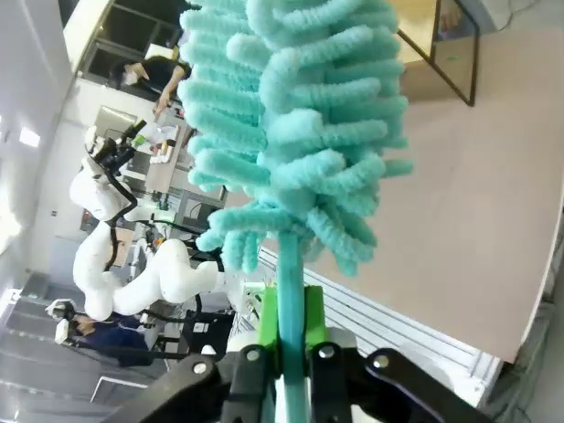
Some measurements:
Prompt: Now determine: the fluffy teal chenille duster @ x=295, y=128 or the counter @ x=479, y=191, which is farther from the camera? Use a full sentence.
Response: From the camera's viewpoint, the farther of the fluffy teal chenille duster @ x=295, y=128 and the counter @ x=479, y=191 is the counter.

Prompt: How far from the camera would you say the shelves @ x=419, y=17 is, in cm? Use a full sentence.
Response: In camera coordinates, the shelves @ x=419, y=17 have a depth of 47.5 centimetres.

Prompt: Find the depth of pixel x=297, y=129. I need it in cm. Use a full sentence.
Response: In this image, the depth of pixel x=297, y=129 is roughly 10.1 centimetres.

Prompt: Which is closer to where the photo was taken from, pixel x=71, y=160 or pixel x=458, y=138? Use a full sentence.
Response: Out of pixel x=71, y=160 and pixel x=458, y=138, closest to the camera is pixel x=458, y=138.

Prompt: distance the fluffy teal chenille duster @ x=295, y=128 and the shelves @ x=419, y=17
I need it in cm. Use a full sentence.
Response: The fluffy teal chenille duster @ x=295, y=128 and the shelves @ x=419, y=17 sit about 54.4 centimetres from each other.

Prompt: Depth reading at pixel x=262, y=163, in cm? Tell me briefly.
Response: Pixel x=262, y=163 appears at a camera distance of 11.2 centimetres.

